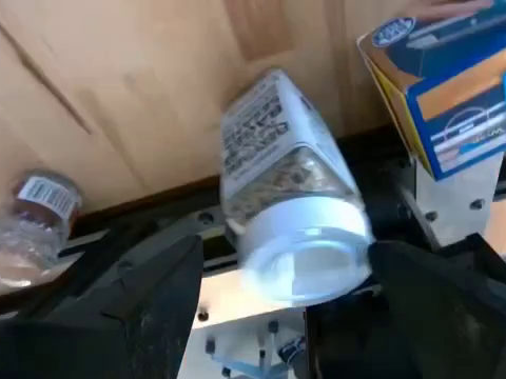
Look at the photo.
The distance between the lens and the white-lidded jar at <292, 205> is 10.8 cm.
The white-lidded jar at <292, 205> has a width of 5.0 cm.
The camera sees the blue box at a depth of 12.6 cm.
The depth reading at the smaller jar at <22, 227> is 17.7 cm.
